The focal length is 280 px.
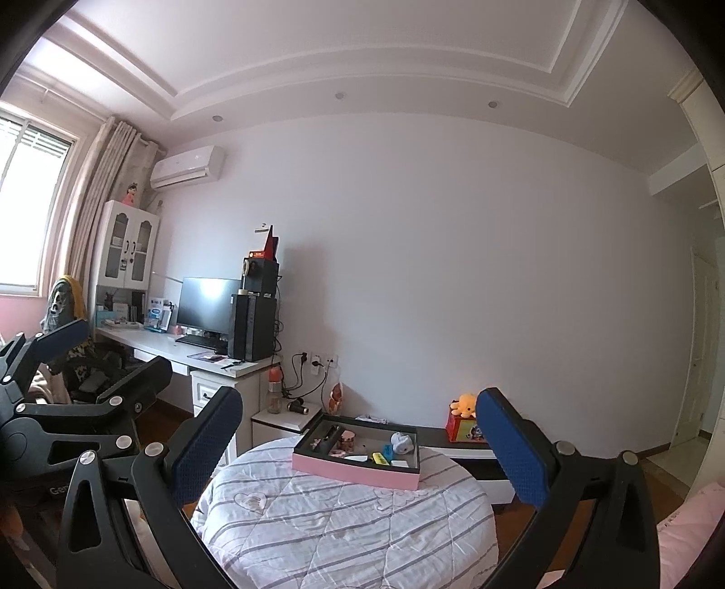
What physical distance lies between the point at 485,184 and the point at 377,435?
167.6 centimetres

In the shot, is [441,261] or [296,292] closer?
[441,261]

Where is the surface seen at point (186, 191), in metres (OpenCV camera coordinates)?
(-1.520, -1.061, 1.991)

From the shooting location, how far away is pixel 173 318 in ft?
6.261

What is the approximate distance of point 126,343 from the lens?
1388 millimetres

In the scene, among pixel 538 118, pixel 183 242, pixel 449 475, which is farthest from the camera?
pixel 183 242

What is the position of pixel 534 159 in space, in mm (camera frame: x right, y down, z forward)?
(1315, -1114, 1525)

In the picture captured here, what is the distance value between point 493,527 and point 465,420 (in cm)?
107.6

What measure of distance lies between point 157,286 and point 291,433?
1.769 metres

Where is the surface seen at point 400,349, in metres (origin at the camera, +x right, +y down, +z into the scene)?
(0.262, 0.231, 1.633)

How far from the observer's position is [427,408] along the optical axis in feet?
5.218

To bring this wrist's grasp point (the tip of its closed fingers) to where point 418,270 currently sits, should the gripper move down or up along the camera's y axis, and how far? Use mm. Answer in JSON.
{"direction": "up", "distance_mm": 277}

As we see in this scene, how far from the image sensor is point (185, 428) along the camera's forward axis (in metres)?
0.077

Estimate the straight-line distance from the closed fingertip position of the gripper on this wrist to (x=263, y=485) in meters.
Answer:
0.486

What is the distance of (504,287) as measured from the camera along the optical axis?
1.548m

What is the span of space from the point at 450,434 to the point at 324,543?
1.284 meters

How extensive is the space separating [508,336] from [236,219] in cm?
203.7

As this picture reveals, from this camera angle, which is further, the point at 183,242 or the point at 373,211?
the point at 183,242

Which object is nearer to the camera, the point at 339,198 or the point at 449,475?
the point at 449,475

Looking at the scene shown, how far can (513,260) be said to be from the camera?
5.067ft

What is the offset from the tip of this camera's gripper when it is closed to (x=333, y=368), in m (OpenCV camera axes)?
(-0.144, 0.318, 1.563)

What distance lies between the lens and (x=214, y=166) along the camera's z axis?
1.843 m

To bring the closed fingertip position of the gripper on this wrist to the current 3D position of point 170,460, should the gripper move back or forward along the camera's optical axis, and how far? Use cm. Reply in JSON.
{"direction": "back", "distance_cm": 6.7}

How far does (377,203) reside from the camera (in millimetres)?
1699

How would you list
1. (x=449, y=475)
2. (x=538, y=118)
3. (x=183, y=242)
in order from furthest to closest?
(x=183, y=242) → (x=538, y=118) → (x=449, y=475)

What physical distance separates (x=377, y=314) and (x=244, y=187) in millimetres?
1398

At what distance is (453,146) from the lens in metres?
1.632
